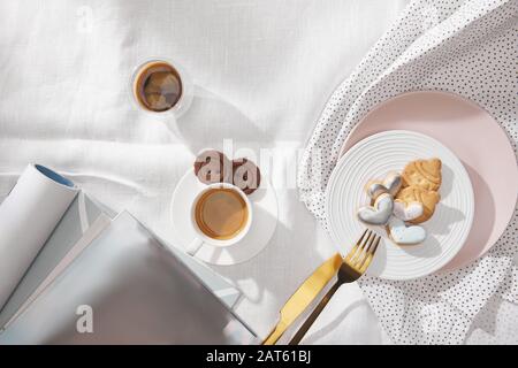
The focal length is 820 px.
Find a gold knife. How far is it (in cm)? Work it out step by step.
Location: (304, 297)
Opposite edges: (265, 344), (339, 253)
Size in pixels = √((339 - 265)² + (344 - 253)²) = 117 px
Real size ≈ 14.9 cm
Distance from the camera = focal length × real size / size in pixels = 820 × 14.9 / 117 = 104.4 cm
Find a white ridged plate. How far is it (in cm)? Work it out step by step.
Location: (378, 167)
Opposite edges: (344, 154), (456, 252)
Size in pixels = √((456 - 344)² + (252 - 154)²) = 149 px
Real size ≈ 18.8 cm
Distance from the camera = focal length × real size / size in pixels = 820 × 18.8 / 149 = 103.5 cm
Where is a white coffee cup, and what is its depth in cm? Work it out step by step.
Location: (210, 239)
Opposite edges: (191, 254), (241, 190)
Size in pixels = √((241 - 191)² + (254 - 190)²) = 81 px
Real size ≈ 10.7 cm
Distance from the camera = focal length × real size / size in pixels = 820 × 10.7 / 81 = 108.3 cm
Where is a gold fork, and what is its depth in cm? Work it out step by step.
Location: (344, 276)
Opposite edges: (291, 344), (376, 235)
Size in pixels = √((376 - 291)² + (344 - 235)²) = 138 px
Real size ≈ 17.5 cm
Distance from the camera = focal length × real size / size in pixels = 820 × 17.5 / 138 = 104.0 cm
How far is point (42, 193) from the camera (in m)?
1.012
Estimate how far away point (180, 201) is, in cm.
109.5
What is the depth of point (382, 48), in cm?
106.6
